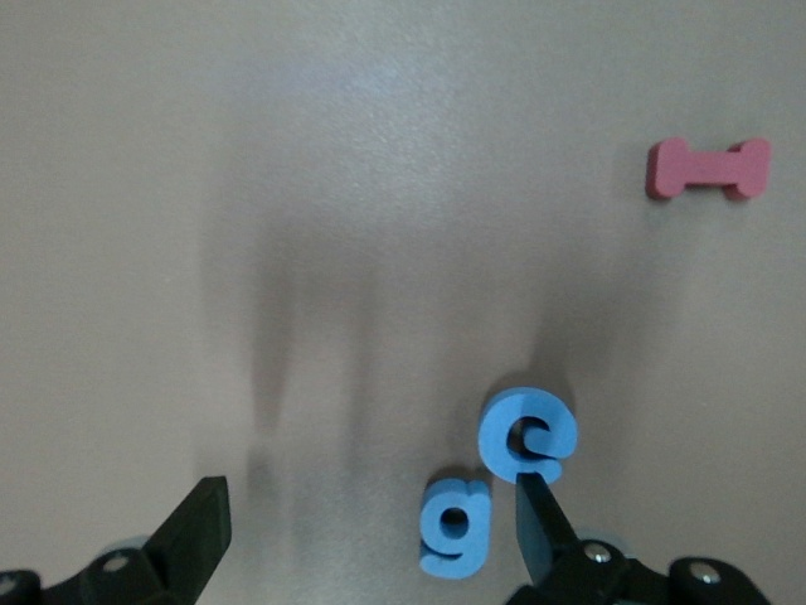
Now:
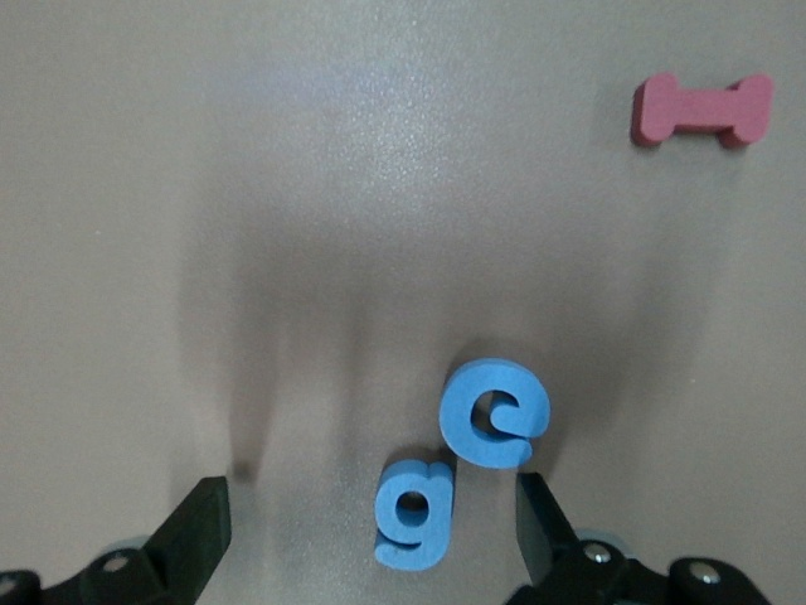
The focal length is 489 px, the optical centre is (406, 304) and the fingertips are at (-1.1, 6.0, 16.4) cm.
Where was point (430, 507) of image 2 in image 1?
[470, 522]
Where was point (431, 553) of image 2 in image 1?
[471, 563]
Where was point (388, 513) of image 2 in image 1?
[433, 527]
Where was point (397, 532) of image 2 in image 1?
[440, 544]
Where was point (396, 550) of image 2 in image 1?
[440, 560]
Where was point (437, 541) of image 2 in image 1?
[477, 552]
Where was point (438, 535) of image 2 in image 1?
[478, 546]
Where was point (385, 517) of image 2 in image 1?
[430, 531]
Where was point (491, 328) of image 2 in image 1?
[522, 360]
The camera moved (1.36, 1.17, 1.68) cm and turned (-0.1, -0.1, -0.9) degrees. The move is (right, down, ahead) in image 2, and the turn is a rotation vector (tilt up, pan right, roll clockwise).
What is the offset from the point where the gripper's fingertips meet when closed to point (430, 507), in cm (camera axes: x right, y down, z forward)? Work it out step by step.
Same point in image 1: (470, 522)
Lens distortion: small
Corrected for the turn = (470, 522) rotated by (0.1, 0.1, 0.9) degrees = (467, 522)
Parallax in x = 467 − 430 = 37 px
Pixels from centre = 467 − 406 = 61 px
Depth = (focal length × move right − pixels from centre × move ahead) / parallax = (489 × 1.36 − 61 × 1.68) / 37 = (665.04 − 102.48) / 37 = 562.56 / 37 = 15.2 cm
Right of the camera = (x − centre x) × depth / focal length = (430 − 406) × 15.2 / 489 = 0.7 cm
Down from the camera = (y − centre y) × depth / focal length = (507 − 304) × 15.2 / 489 = 6.3 cm
From the fingertips = (right, down, depth) − fingertips = (0.7, 6.3, 15.2) − (-1.1, 6.0, 16.4) = (1.8, 0.3, -1.2) cm
Would closing now pinch that exact spot? yes
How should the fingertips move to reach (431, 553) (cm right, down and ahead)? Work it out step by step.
Same point in image 1: (471, 563)
Lens distortion: small
Corrected for the turn = (471, 563) rotated by (0.1, 0.1, 0.9) degrees = (468, 563)
Parallax in x = 468 − 431 = 37 px
Pixels from centre = 468 − 406 = 62 px
Depth = (focal length × move right − pixels from centre × move ahead) / parallax = (489 × 1.36 − 62 × 1.68) / 37 = (665.04 − 104.16) / 37 = 560.88 / 37 = 15.2 cm
Right of the camera = (x − centre x) × depth / focal length = (431 − 406) × 15.2 / 489 = 0.8 cm
Down from the camera = (y − centre y) × depth / focal length = (553 − 304) × 15.2 / 489 = 7.7 cm
From the fingertips = (right, down, depth) − fingertips = (0.8, 7.7, 15.2) − (-1.1, 6.0, 16.4) = (1.9, 1.7, -1.2) cm
Would closing now pinch that exact spot? maybe
